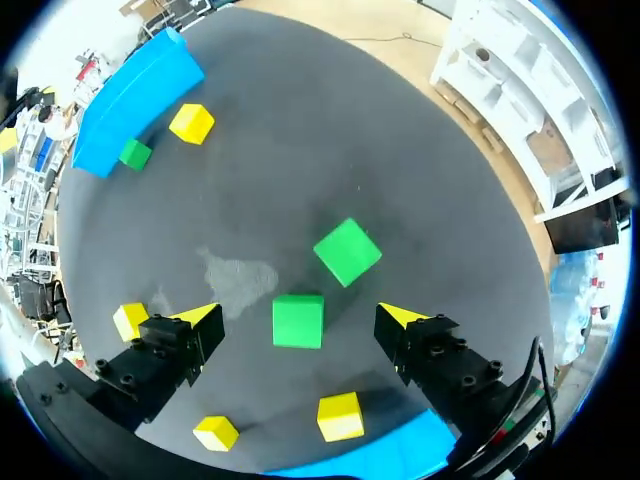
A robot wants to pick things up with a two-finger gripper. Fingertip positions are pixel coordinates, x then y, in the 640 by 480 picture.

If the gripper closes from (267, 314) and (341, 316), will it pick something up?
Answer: Yes

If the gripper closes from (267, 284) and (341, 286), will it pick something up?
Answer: No

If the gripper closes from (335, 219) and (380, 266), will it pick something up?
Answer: Yes

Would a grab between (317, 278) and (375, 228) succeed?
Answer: Yes

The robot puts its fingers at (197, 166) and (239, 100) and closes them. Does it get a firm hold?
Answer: No

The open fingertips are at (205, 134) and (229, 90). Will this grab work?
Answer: No

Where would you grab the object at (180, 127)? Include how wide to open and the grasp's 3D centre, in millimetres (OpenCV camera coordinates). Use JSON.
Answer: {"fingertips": [[177, 160], [216, 98]], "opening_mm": 79, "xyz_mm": [-114, -109, 176]}

